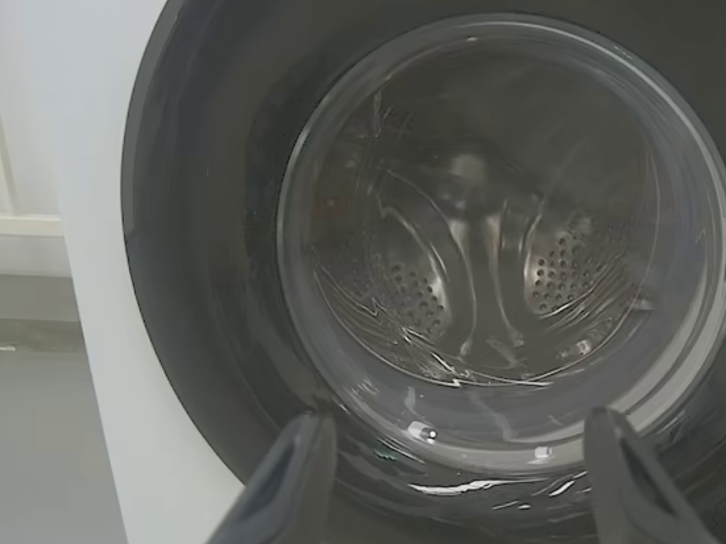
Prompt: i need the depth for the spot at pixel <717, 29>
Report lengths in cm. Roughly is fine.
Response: 38 centimetres.

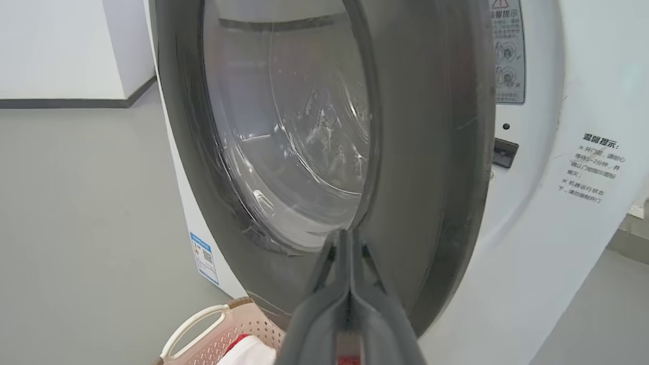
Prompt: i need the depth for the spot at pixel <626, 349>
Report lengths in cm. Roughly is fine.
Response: 65 centimetres.

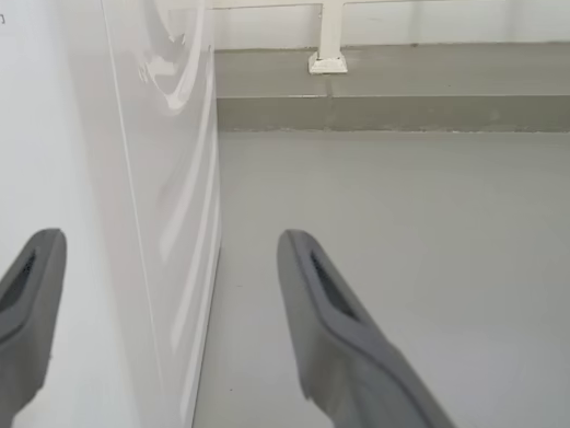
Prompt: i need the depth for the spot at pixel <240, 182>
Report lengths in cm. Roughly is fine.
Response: 98 centimetres.

